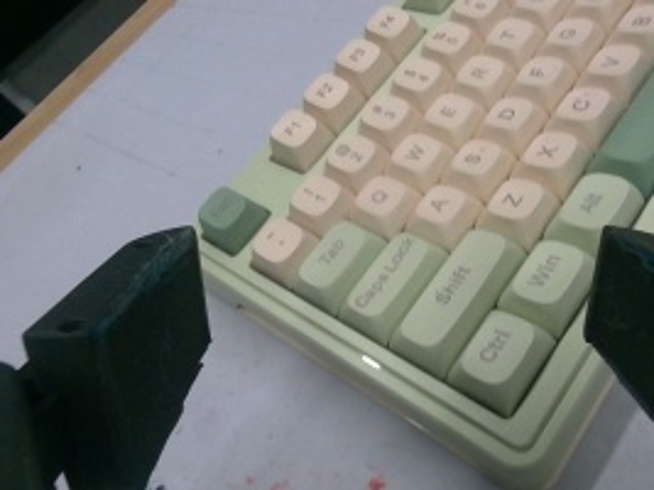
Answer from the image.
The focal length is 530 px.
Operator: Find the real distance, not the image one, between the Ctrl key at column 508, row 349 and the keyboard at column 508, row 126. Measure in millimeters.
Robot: It's about 72 millimeters.
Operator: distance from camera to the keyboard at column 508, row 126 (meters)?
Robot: The camera is 0.159 meters from the keyboard at column 508, row 126.
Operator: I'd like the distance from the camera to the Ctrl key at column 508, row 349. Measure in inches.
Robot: Roughly 4.9 inches.
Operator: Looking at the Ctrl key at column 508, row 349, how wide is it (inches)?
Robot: 0.6 inches
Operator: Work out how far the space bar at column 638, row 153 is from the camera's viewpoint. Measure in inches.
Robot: Looks like 5.5 inches.
